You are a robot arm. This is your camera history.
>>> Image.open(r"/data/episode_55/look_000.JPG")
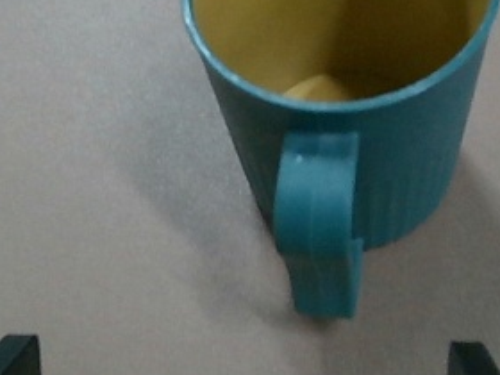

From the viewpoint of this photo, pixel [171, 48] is 11.5 inches away.
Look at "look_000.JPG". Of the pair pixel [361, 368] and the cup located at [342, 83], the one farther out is the cup located at [342, 83].
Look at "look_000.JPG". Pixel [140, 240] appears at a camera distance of 10.0 inches.
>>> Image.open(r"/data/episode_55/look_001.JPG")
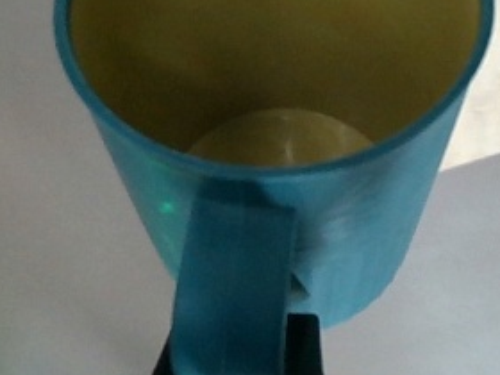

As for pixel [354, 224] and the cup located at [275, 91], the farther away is the cup located at [275, 91].
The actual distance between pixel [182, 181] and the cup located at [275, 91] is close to 3.9 inches.
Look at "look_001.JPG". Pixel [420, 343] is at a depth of 34.1 inches.
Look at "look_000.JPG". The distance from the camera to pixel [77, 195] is 10.5 inches.
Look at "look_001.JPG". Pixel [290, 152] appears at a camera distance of 8.3 inches.
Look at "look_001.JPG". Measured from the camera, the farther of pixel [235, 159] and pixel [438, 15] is pixel [235, 159].
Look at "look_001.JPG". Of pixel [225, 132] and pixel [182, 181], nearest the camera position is pixel [182, 181].
